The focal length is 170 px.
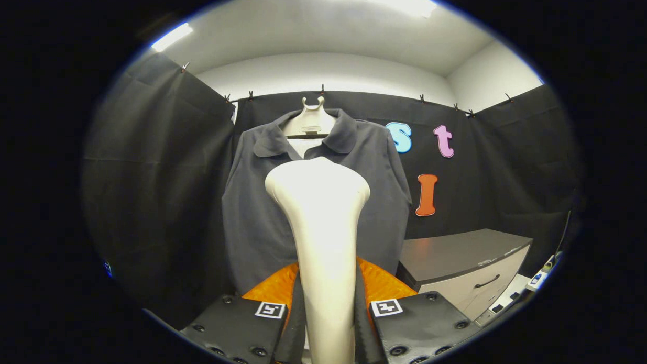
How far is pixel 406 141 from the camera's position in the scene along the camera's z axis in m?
1.060

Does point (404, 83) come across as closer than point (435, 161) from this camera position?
No

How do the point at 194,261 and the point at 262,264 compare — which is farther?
the point at 194,261

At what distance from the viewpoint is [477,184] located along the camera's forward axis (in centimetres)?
98.6

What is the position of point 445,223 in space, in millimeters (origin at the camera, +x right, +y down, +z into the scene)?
(898, 341, 997)

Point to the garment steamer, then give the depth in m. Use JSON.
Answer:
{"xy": [324, 240], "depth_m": 0.107}

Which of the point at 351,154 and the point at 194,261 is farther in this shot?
the point at 194,261

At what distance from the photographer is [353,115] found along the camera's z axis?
3.641 feet

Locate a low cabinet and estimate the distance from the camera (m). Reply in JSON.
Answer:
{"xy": [461, 265], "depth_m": 0.269}

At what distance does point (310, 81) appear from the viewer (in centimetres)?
154.0

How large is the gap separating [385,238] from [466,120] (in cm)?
163.7

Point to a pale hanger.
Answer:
(311, 122)

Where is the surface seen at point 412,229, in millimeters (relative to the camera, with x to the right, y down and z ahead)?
(601, 363, 1015)

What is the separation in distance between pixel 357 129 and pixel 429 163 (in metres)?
0.903

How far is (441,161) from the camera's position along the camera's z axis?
1.034 metres

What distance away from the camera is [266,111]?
1184 mm

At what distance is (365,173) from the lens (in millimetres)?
382

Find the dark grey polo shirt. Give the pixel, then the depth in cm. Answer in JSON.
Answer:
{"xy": [251, 213], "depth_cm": 36.3}

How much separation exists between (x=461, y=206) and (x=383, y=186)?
1120mm

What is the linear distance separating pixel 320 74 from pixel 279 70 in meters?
0.503

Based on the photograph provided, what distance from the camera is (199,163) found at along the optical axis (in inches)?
32.16
